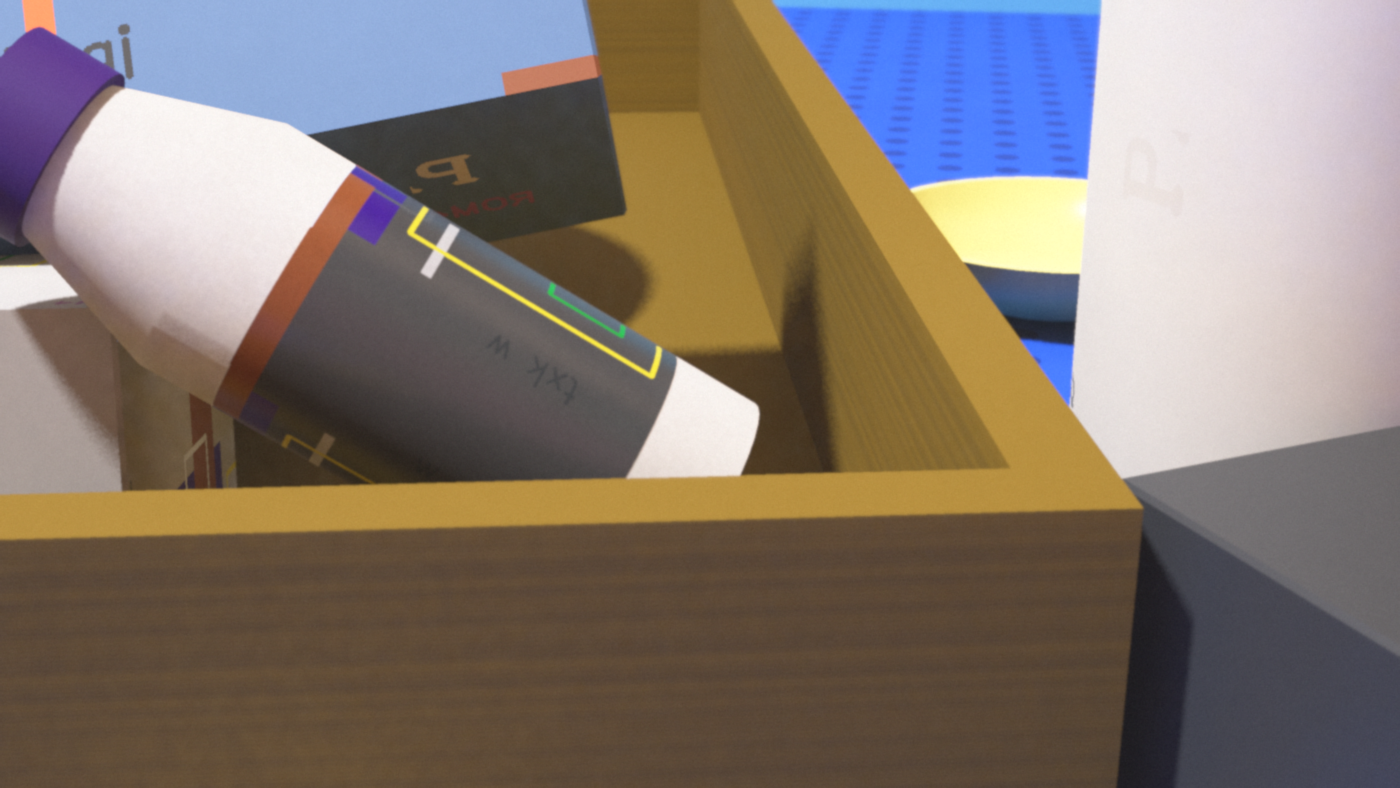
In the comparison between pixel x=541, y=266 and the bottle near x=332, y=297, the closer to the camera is the bottle near x=332, y=297.
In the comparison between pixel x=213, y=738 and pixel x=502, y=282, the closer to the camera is pixel x=213, y=738.
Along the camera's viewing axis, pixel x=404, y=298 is 0.26 m out.
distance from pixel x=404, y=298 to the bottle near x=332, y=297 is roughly 0.01 m
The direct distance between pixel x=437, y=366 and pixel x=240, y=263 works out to 0.03 m.
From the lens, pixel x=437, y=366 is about 0.26 m away.
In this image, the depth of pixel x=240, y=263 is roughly 0.25 m.
